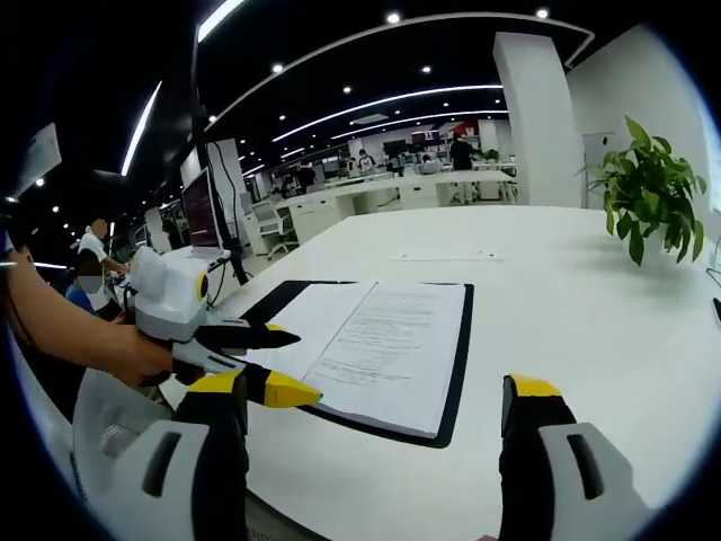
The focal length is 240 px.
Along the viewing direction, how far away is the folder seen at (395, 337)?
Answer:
About 335 millimeters from the camera.
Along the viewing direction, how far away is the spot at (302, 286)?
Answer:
About 585 millimeters from the camera.
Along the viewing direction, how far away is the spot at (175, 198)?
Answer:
About 4008 millimeters from the camera.
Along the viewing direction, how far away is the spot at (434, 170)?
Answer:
About 3598 millimeters from the camera.
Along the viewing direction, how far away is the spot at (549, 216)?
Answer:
About 713 millimeters from the camera.
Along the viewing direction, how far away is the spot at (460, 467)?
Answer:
About 157 millimeters from the camera.
